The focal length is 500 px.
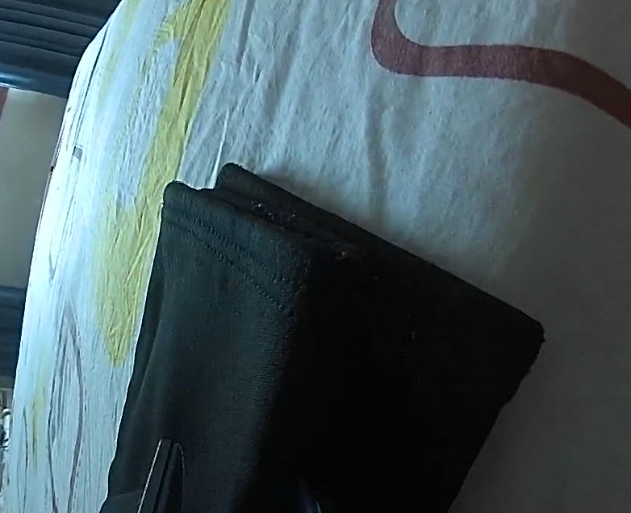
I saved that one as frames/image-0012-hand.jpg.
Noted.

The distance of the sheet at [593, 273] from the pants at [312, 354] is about 5.4 cm.
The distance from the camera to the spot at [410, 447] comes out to 9.1 cm.
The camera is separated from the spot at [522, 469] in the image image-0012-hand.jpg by 7.6 cm.
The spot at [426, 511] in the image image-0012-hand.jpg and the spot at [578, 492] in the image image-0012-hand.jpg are 3.4 cm apart.
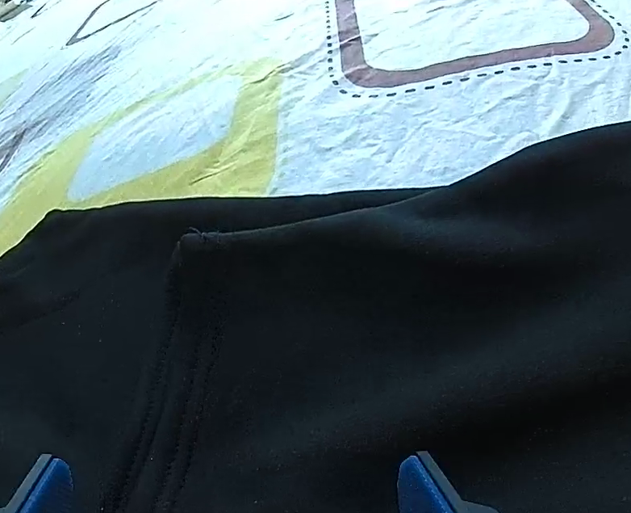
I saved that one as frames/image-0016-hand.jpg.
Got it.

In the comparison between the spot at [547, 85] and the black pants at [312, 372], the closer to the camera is the black pants at [312, 372].
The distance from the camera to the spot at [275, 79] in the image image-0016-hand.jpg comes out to 34.7 cm.
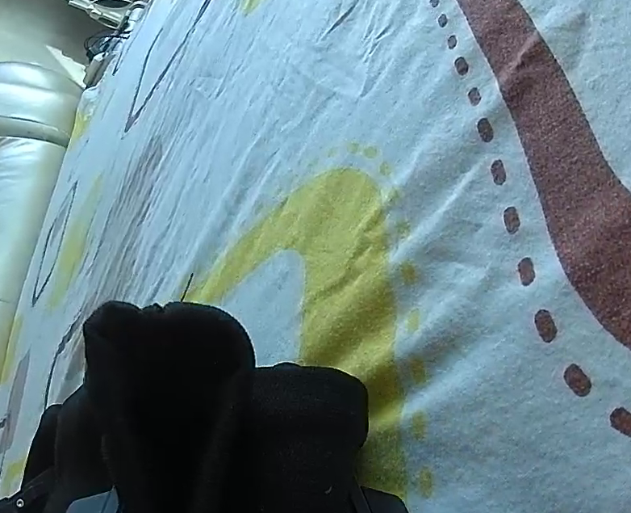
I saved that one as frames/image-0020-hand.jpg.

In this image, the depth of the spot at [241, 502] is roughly 8.4 cm.
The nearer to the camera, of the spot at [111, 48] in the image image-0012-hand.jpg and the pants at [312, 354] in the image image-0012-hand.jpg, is the pants at [312, 354] in the image image-0012-hand.jpg.
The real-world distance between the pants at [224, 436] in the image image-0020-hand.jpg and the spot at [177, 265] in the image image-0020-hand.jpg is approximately 18.7 cm.
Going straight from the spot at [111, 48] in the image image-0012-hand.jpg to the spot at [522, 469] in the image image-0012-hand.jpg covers 79.7 cm.
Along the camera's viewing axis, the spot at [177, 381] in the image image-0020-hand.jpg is 8.6 cm out.
